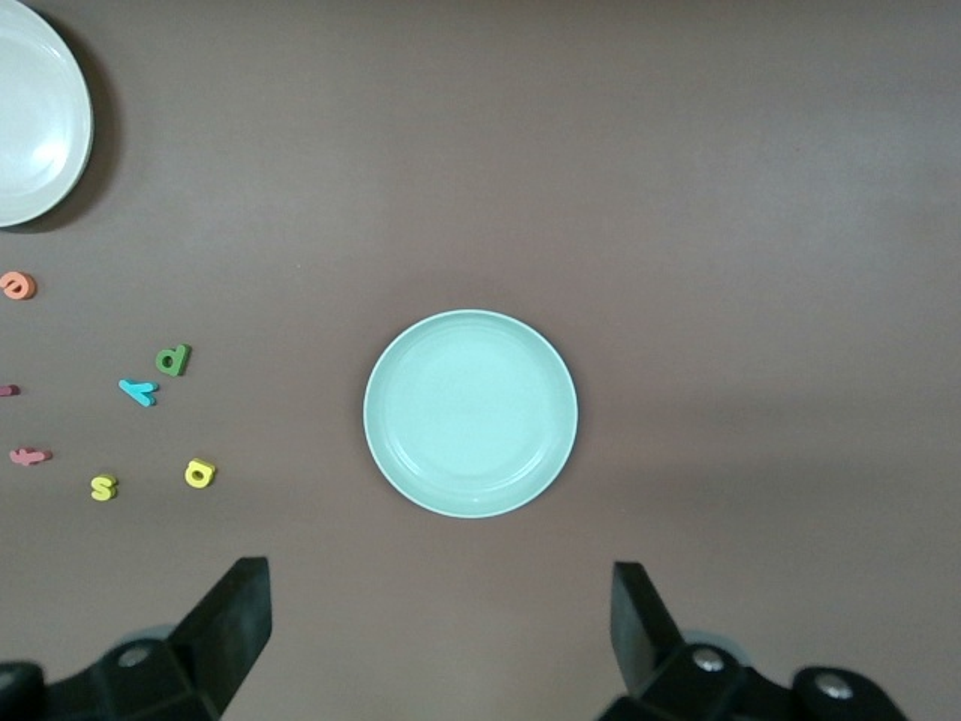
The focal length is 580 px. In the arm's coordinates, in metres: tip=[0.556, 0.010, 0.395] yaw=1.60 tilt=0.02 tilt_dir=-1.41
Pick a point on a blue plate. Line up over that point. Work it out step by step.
Blue plate: at (472, 398)
Where the gripper would land: (475, 376)
Error right in the image ≈ -0.004 m
Error up in the image ≈ -0.021 m
Image right, in the arm's axes = (cos(yaw), sin(yaw)) = (cos(1.60), sin(1.60)) = (-0.029, 1.000)
Image up, in the arm's axes = (-sin(yaw), cos(yaw)) = (-1.000, -0.029)
Move = error right * image right + error up * image up = -0.004 * (-0.029, 1.000) + (-0.021) * (-1.000, -0.029) = (0.021, -0.003) m
New position = tip + move = (0.556, 0.010) + (0.021, -0.003) = (0.577, 0.007) m
Distance to move = sqrt(0.021^2 + (-0.003)^2) = 0.021 m
Already lined up (within 0.02 m)? 0.021 >= 0.02, so no
